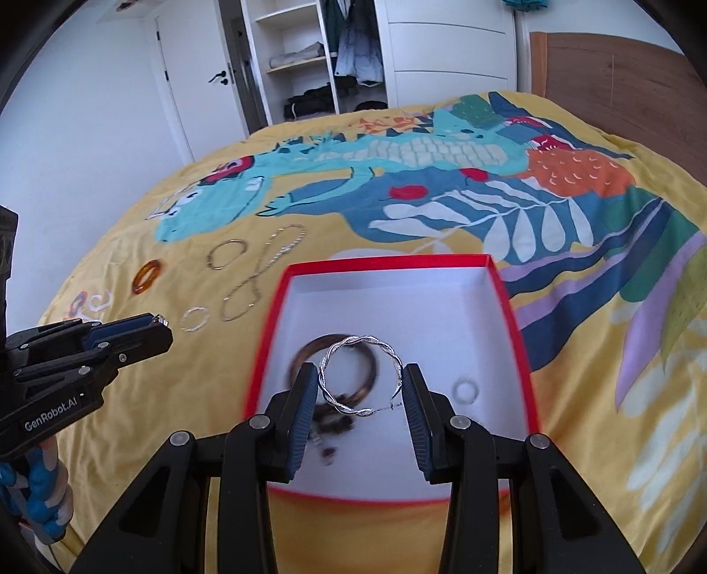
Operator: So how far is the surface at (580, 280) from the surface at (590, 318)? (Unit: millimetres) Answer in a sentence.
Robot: The distance from the surface at (580, 280) to the surface at (590, 318) is 60 mm.
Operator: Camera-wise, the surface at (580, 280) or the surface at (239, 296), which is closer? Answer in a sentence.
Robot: Of the surface at (239, 296) and the surface at (580, 280), the one nearer the lens is the surface at (580, 280).
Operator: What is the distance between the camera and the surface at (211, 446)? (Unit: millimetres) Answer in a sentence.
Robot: The camera is separated from the surface at (211, 446) by 67 mm.
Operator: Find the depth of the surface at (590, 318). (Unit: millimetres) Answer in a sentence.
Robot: Looking through the camera, the surface at (590, 318) is about 189 mm away.
